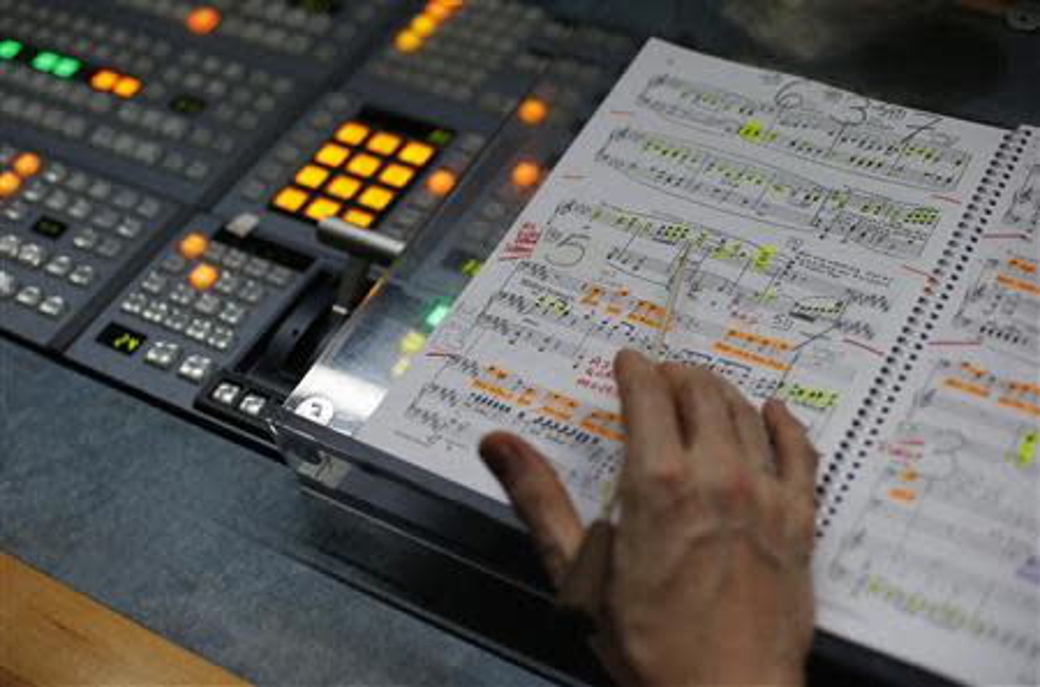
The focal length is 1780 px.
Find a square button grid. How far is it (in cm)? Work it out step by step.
Location: (361, 170)
Opposite edges: (278, 211), (442, 128)
Size in pixels = √((442 − 278)² + (211 − 128)²) = 184 px
Real size ≈ 10.6 cm
Distance = focal length × real size ÷ size in pixels = 1780 × 10.6 ÷ 184 = 102.5 cm
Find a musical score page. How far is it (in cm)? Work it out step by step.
Location: (747, 276)
Opposite edges: (364, 438), (988, 128)
Size in pixels = √((988 − 364)² + (438 − 128)²) = 697 px
Real size ≈ 32.8 cm
Distance = focal length × real size ÷ size in pixels = 1780 × 32.8 ÷ 697 = 83.8 cm
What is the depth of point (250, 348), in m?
0.952
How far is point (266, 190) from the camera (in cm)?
103.4
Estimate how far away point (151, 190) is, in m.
1.048
